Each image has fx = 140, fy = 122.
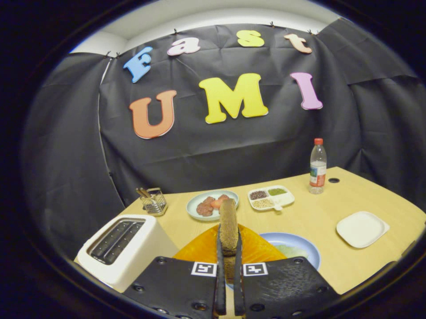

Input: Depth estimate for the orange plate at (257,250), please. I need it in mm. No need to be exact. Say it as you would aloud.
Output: Seventy-eight millimetres
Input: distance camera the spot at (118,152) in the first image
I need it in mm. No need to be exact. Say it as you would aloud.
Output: Seven hundred sixty-eight millimetres
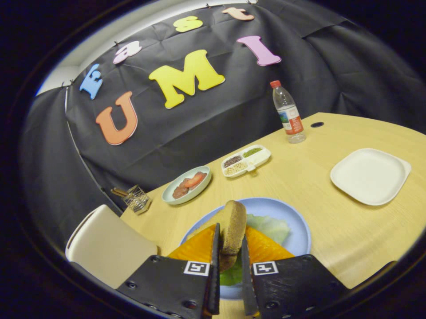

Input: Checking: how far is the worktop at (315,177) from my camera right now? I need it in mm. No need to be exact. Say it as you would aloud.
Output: Two hundred twenty-seven millimetres
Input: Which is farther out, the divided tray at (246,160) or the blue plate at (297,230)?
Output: The divided tray
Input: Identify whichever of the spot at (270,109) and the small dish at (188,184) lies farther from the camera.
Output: The spot at (270,109)
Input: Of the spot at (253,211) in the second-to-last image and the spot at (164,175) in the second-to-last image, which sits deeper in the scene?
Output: The spot at (164,175) in the second-to-last image
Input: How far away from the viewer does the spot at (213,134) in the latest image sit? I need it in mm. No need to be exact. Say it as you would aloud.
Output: Seven hundred thirty-eight millimetres
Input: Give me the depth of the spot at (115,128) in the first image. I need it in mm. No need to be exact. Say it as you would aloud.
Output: Seven hundred forty-five millimetres
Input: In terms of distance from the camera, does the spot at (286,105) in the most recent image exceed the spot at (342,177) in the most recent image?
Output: Yep
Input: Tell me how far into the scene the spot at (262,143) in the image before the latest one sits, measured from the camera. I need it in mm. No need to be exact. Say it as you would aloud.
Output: Seven hundred fifty-seven millimetres
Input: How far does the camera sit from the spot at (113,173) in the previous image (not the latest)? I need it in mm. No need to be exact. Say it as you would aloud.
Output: Seven hundred eighty-three millimetres
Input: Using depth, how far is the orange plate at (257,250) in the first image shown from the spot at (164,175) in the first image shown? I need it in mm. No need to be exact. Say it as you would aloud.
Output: Eight hundred four millimetres
